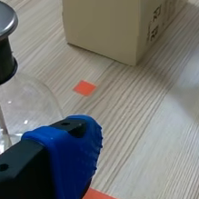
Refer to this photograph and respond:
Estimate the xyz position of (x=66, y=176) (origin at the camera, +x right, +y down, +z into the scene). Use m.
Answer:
(-0.009, 0.023, 0.109)

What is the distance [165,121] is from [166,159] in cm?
4.7

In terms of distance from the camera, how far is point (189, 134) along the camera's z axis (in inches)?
13.60

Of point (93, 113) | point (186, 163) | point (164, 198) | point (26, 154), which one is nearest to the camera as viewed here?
point (26, 154)

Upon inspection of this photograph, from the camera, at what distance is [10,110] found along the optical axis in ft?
0.83

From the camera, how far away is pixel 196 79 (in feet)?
1.31

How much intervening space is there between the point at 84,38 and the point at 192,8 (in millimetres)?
173

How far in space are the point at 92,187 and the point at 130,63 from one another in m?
0.16

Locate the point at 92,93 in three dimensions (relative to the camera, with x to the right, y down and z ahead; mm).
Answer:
(-7, -6, 391)

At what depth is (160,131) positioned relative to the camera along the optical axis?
1.150 ft

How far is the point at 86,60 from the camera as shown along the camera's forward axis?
1.404ft

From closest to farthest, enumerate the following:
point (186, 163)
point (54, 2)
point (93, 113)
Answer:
point (186, 163), point (93, 113), point (54, 2)

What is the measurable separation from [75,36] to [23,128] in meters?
0.20

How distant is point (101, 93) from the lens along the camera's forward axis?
0.39 m

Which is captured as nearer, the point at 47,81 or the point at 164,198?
the point at 164,198

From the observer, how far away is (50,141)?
10.2 centimetres

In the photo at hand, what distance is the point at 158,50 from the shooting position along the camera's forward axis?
438mm

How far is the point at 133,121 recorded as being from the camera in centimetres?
36.1

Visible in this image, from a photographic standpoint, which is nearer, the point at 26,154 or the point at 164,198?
the point at 26,154

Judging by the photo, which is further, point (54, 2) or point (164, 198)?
point (54, 2)

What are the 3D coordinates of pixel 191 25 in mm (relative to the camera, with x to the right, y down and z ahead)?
(123, -99, 471)

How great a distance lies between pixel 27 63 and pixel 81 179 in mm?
323

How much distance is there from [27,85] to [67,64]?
16.4cm
